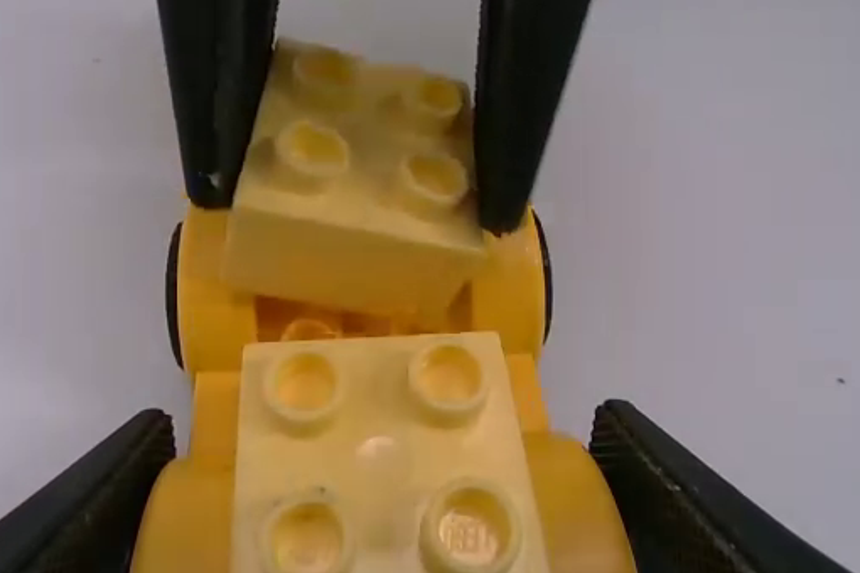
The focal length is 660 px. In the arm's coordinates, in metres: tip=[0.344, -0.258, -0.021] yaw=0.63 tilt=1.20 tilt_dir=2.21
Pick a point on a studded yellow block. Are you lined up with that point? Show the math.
Studded yellow block: pixel (375, 469)
Spot straight below the gripper: (383, 444)
Error right in the picture ≈ -0.001 m
Error up in the picture ≈ -0.013 m
Picture right, in the arm's axes = (cos(yaw), sin(yaw)) = (cos(0.63), sin(0.63)) = (0.808, 0.589)
Picture up, in the arm's axes = (-sin(yaw), cos(yaw)) = (-0.589, 0.808)
Move = error right * picture right + error up * picture up = -0.001 * (0.808, 0.589) + (-0.013) * (-0.589, 0.808) = (0.007, -0.011) m
Target = tip + move = (0.344, -0.258) + (0.007, -0.011) = (0.351, -0.269) m
Length of the move = sqrt(0.007^2 + (-0.011)^2) = 0.013 m
Lined up (within 0.02 m)? 0.013 < 0.02, so yes
